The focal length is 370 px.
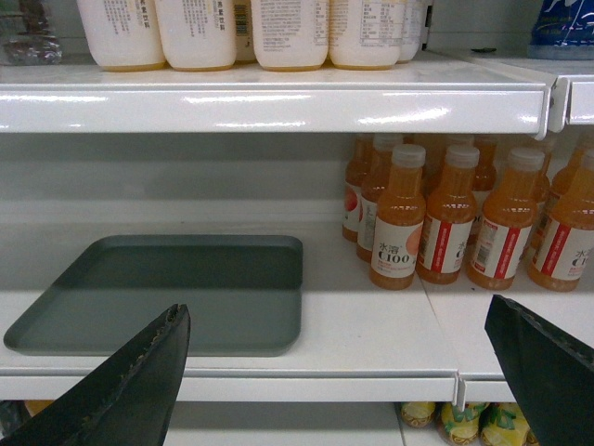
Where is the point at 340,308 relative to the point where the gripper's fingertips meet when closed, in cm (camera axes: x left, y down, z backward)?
(-3.6, 8.0, -38.3)

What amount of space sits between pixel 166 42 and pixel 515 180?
42.0 centimetres

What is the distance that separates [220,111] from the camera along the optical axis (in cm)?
24.5

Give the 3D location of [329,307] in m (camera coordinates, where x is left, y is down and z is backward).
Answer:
(-0.032, 0.101, -0.488)

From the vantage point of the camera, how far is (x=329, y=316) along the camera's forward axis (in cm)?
47.1

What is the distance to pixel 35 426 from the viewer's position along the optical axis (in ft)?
0.199

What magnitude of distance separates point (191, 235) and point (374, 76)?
18.05 inches

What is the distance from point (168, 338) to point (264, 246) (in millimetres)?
530

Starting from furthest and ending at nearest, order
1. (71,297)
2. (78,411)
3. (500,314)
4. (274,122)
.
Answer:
(71,297), (274,122), (500,314), (78,411)

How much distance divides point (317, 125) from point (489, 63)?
22.8 centimetres

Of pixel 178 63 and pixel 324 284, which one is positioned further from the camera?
pixel 324 284

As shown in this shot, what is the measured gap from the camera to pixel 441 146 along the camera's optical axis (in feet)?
1.642

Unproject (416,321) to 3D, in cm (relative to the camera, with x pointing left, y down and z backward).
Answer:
(-13.9, 11.6, -46.5)

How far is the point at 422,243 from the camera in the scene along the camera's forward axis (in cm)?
51.9

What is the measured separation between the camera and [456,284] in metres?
0.534

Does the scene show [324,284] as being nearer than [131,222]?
Yes

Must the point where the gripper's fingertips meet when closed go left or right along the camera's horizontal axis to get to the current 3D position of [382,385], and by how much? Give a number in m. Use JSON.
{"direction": "right", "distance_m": 0.073}

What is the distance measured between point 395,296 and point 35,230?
64.2 cm

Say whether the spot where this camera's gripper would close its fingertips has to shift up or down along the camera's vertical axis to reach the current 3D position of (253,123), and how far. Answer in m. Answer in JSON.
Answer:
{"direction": "up", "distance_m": 0.095}

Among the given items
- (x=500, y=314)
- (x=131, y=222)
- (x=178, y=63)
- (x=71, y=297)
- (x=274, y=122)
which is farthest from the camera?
(x=131, y=222)

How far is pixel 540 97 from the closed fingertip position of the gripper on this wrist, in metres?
0.235

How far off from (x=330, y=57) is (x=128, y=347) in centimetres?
30.4

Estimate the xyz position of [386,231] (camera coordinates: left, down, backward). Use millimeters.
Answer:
(-105, 3, -480)

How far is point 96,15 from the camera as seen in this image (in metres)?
0.295

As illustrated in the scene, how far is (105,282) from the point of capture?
20.94 inches

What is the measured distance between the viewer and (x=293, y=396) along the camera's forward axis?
0.393m
